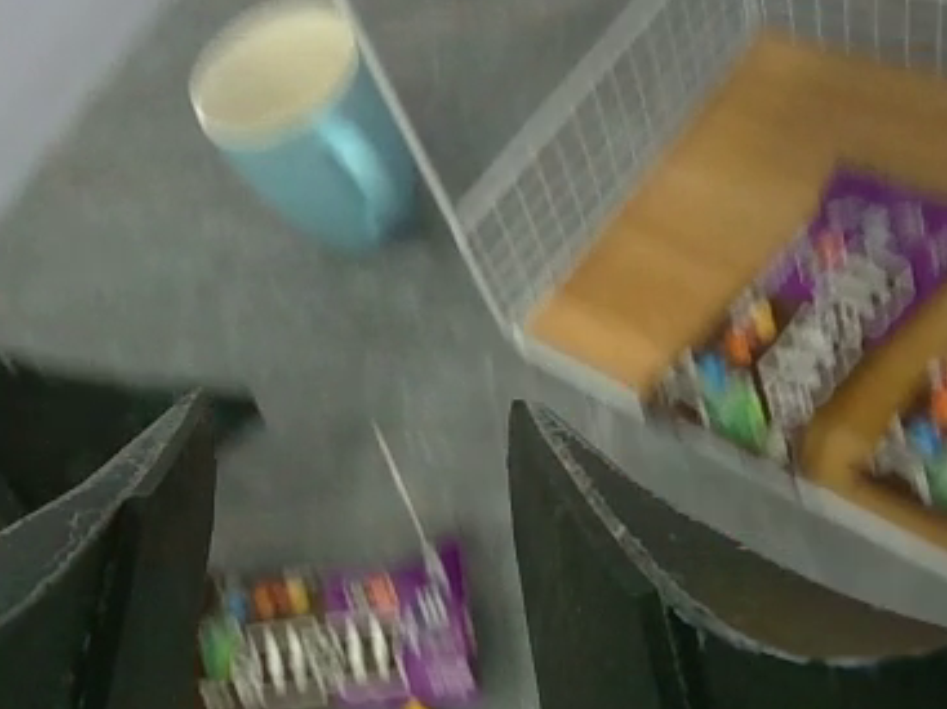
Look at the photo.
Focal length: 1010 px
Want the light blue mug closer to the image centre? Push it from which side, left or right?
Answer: Left
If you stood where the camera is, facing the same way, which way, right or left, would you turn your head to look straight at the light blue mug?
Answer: Left
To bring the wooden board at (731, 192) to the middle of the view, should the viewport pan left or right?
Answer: Right
